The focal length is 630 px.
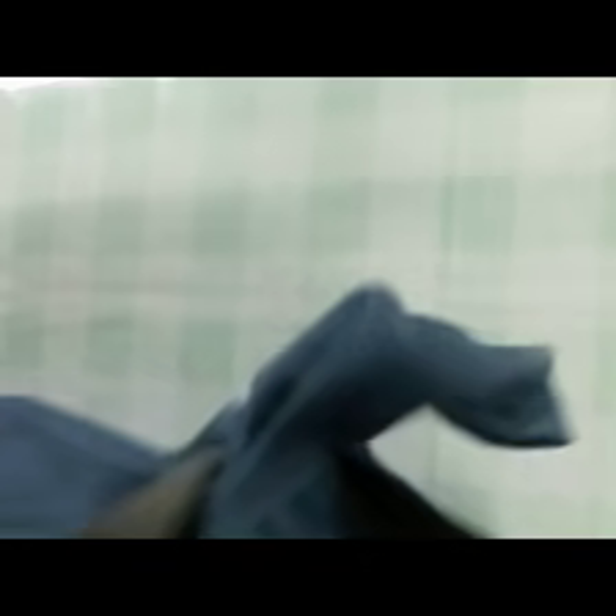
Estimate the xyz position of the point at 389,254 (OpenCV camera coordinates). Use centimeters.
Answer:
(7.4, -5.4, 38.6)

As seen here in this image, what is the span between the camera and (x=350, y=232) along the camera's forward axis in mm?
398

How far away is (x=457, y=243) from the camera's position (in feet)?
1.21

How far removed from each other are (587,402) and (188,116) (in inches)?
12.82

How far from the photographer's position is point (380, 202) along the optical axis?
0.39 meters

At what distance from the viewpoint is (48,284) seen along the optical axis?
0.51 meters

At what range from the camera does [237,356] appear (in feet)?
1.39

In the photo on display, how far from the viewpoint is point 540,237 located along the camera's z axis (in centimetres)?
35.0

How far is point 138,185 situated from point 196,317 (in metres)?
0.12

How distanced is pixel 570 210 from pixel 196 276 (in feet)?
0.78

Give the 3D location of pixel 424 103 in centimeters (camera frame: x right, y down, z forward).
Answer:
(9.6, -14.6, 38.6)

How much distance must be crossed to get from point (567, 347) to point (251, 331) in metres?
0.19

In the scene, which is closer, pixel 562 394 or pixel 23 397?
pixel 562 394

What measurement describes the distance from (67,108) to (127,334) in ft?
0.65

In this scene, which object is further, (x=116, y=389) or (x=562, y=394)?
(x=116, y=389)

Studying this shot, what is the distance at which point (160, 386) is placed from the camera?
1.474ft

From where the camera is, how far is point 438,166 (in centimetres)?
37.8

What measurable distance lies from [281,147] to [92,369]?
216 mm

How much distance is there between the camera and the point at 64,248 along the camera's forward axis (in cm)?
50.1

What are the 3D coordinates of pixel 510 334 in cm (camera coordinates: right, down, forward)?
(13.5, -0.5, 35.1)
